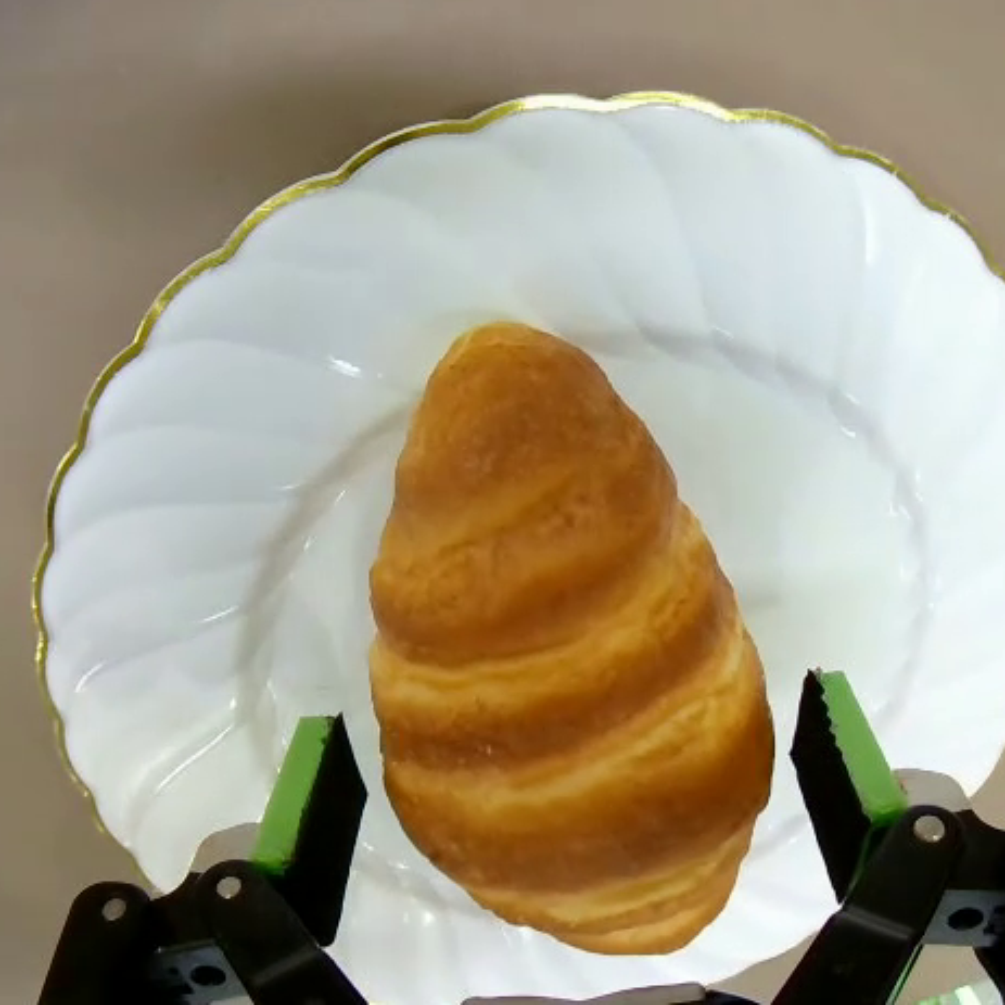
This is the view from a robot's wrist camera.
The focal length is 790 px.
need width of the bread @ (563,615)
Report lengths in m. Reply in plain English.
To fit around the bread @ (563,615), the fingers should spread 0.062 m.
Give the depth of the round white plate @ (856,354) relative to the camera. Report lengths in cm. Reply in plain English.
The estimated depth of the round white plate @ (856,354) from the camera is 12.7 cm.
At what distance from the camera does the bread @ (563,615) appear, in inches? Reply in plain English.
The distance between the lens and the bread @ (563,615) is 4.3 in.
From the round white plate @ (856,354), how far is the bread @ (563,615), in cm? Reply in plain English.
A string stretched from the round white plate @ (856,354) to the bread @ (563,615) would measure 7.0 cm.
